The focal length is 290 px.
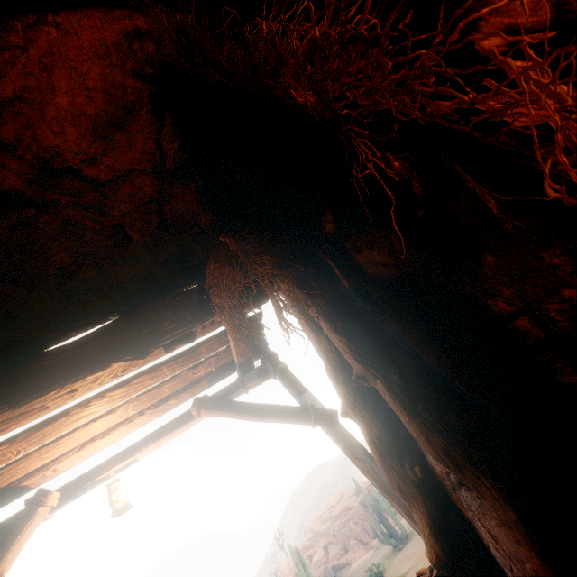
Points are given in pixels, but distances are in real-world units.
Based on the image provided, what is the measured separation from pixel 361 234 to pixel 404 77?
4.42ft

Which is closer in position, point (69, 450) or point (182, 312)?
point (182, 312)

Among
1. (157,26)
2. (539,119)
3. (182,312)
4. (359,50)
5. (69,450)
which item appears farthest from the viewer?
(69,450)

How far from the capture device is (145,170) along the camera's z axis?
206 centimetres

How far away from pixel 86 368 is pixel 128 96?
2063mm

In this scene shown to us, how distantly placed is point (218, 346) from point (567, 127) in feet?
13.6

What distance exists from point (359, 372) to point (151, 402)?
10.7 feet

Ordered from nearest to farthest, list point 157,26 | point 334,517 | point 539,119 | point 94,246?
point 539,119, point 157,26, point 94,246, point 334,517

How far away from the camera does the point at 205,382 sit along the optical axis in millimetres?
4527

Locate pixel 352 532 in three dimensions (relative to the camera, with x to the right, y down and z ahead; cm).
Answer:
(555, 2100, 2484)

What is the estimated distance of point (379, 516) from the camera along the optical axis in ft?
55.4

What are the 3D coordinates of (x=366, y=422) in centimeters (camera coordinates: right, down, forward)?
(77, 131, 283)

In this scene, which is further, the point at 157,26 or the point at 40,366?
the point at 40,366

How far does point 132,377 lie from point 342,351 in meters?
2.81

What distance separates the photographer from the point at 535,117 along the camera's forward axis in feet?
1.96

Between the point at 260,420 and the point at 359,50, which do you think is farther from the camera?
the point at 260,420

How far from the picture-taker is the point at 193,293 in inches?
111

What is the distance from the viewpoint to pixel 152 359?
357 cm

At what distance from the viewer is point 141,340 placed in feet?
8.43

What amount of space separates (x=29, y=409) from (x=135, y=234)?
7.67 feet

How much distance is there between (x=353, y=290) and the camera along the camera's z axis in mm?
2639

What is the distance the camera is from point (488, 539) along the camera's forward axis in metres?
2.29

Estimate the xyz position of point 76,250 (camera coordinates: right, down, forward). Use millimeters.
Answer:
(-1538, -278, 2090)
